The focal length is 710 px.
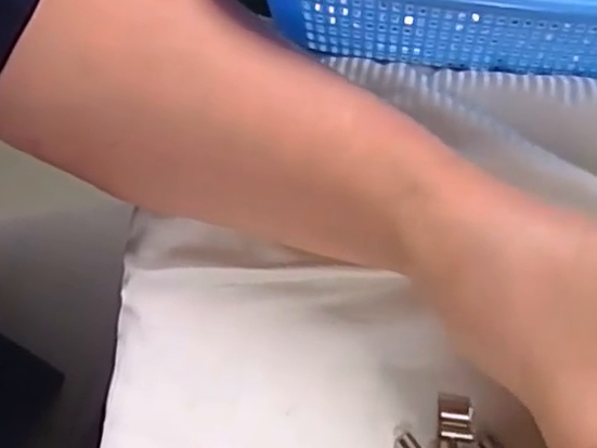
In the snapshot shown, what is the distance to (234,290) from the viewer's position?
10.59 inches

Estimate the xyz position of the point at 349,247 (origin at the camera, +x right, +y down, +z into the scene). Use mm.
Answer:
(18, 7, 239)

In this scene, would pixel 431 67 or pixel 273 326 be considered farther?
pixel 431 67

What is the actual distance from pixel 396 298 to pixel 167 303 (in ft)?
0.272

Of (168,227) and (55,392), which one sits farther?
(55,392)

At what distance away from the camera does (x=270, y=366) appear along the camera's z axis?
259 millimetres

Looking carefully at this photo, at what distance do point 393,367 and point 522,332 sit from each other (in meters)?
0.074

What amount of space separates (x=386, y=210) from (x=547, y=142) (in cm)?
8.3

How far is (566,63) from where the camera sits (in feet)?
0.881

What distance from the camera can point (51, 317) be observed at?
0.450 metres

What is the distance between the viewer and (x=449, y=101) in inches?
10.62

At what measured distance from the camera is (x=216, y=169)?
0.783ft

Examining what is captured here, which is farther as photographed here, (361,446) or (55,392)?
(55,392)

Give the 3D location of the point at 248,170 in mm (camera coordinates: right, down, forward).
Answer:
(-15, -18, 235)

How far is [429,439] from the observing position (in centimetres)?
24.6

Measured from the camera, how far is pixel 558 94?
258 millimetres

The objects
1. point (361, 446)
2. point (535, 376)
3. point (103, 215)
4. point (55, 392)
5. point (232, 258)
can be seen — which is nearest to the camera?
point (535, 376)

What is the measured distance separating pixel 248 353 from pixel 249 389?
0.47 inches

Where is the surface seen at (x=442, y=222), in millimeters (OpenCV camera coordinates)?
(43, -1, 210)

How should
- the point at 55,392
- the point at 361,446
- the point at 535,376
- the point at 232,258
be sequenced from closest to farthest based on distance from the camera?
the point at 535,376 → the point at 361,446 → the point at 232,258 → the point at 55,392

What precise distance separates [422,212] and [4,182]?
1.260 feet

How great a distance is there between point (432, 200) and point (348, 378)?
7.7 centimetres

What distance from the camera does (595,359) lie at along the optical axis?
0.186m
